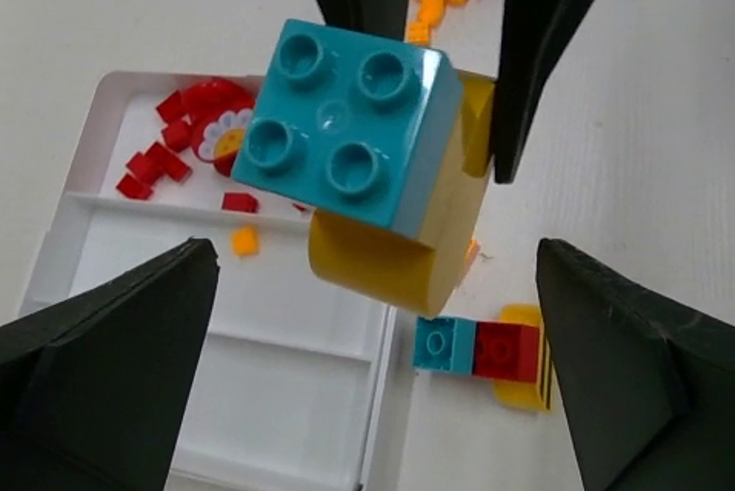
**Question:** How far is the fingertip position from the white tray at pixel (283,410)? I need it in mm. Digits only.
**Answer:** 283

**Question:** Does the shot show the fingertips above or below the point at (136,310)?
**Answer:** above

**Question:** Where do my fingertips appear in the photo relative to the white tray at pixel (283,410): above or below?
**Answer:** above

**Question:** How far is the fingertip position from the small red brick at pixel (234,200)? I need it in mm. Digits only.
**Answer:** 303

